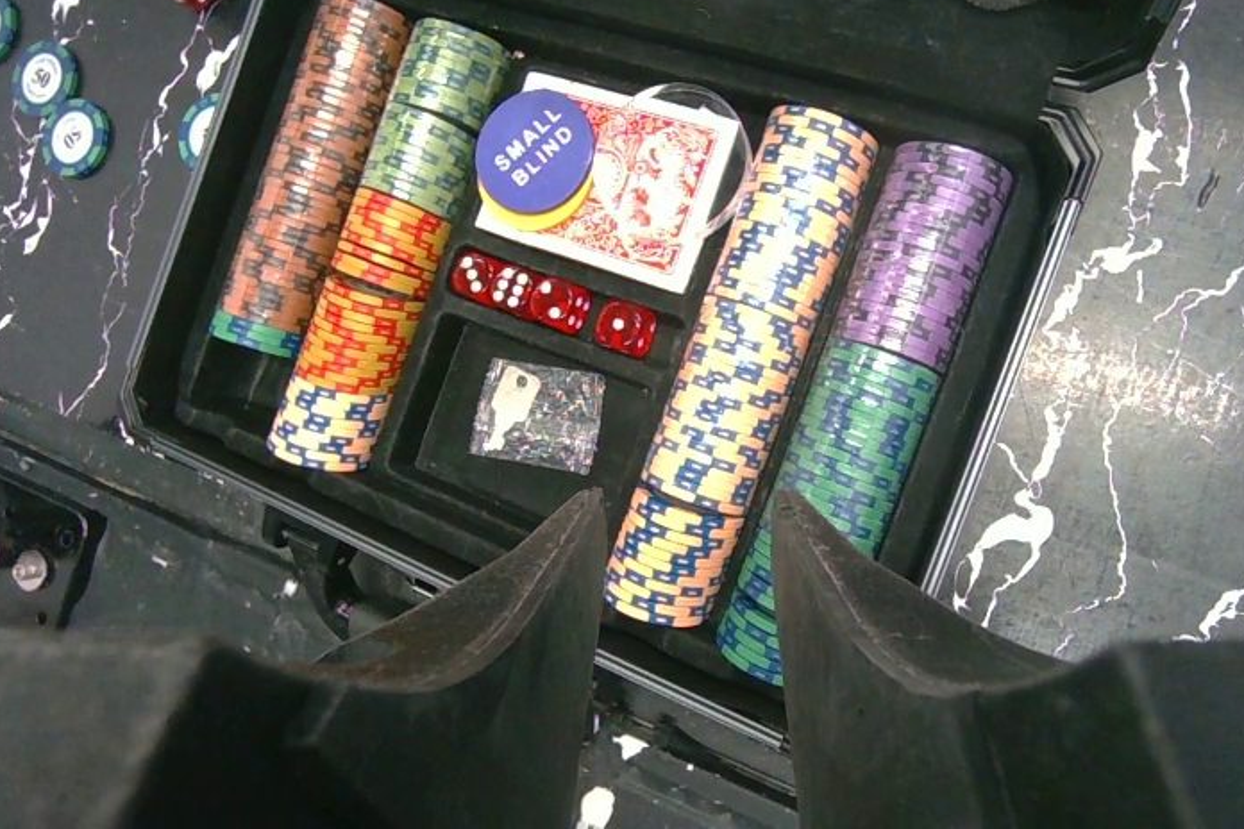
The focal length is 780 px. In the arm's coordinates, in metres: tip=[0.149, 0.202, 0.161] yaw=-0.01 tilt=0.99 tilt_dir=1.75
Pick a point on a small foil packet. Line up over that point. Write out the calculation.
Small foil packet: at (538, 401)
Where the gripper would land: (793, 492)
Offset right in the picture ≈ -0.099 m
Offset up in the picture ≈ 0.037 m
Picture right, in the arm's axes = (cos(yaw), sin(yaw)) = (cos(-0.01), sin(-0.01)) = (1.000, -0.010)
Picture up, in the arm's axes = (-sin(yaw), cos(yaw)) = (0.010, 1.000)
Move = offset right × picture right + offset up × picture up = -0.099 × (1.000, -0.010) + 0.037 × (0.010, 1.000) = (-0.099, 0.038) m
New position = tip + move = (0.149, 0.202) + (-0.099, 0.038) = (0.050, 0.240) m
Length of the move = √((-0.099)² + 0.038²) = 0.106 m
Lined up before the move (within 0.02 m)? 0.106 ≥ 0.02, so no
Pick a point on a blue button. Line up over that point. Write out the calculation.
Blue button: at (538, 131)
Where the gripper would land: (793, 492)
Offset right in the picture ≈ -0.087 m
Offset up in the picture ≈ 0.135 m
Picture right, in the arm's axes = (cos(yaw), sin(yaw)) = (cos(-0.01), sin(-0.01)) = (1.000, -0.010)
Picture up, in the arm's axes = (-sin(yaw), cos(yaw)) = (0.010, 1.000)
Move = offset right × picture right + offset up × picture up = -0.087 × (1.000, -0.010) + 0.135 × (0.010, 1.000) = (-0.086, 0.136) m
New position = tip + move = (0.149, 0.202) + (-0.086, 0.136) = (0.063, 0.338) m
Length of the move = √((-0.086)² + 0.136²) = 0.161 m
Lined up before the move (within 0.02 m)? 0.161 ≥ 0.02, so no
